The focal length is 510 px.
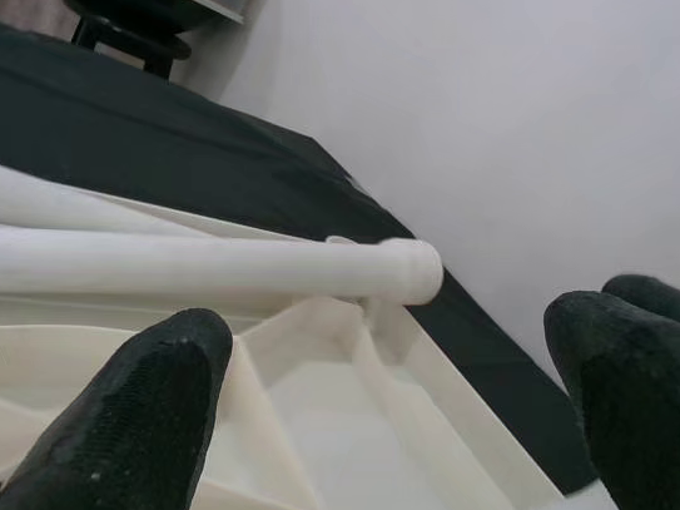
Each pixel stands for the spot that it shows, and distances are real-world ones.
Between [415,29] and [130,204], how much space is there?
635mm

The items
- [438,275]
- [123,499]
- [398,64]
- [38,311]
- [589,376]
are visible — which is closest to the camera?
[123,499]

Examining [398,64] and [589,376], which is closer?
[589,376]

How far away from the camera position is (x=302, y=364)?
34.6 centimetres

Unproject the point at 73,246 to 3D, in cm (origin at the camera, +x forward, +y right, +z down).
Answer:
(27.1, -14.1, -0.5)

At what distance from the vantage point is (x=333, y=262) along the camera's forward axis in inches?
14.16

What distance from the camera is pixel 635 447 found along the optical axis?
7.1 cm

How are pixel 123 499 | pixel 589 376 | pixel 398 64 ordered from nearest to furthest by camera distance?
pixel 123 499 → pixel 589 376 → pixel 398 64

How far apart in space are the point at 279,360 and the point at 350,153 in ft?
2.07

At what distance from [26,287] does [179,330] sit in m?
0.22

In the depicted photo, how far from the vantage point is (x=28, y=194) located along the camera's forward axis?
0.29m

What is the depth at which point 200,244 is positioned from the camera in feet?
1.03

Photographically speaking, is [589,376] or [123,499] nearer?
[123,499]

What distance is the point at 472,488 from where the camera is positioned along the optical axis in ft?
0.98

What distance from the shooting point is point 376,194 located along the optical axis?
2.772ft

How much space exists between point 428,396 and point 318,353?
0.274ft

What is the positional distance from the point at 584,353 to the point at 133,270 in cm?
25.7

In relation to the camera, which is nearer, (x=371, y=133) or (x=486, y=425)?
(x=486, y=425)

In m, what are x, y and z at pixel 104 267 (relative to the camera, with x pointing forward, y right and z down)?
(0.278, -0.128, 0.007)

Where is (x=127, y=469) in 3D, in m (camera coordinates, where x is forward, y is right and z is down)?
(0.061, -0.026, 0.026)

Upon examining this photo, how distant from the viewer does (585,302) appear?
0.09m

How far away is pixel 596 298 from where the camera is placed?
9.2cm

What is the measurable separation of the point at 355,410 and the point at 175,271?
14.5 cm
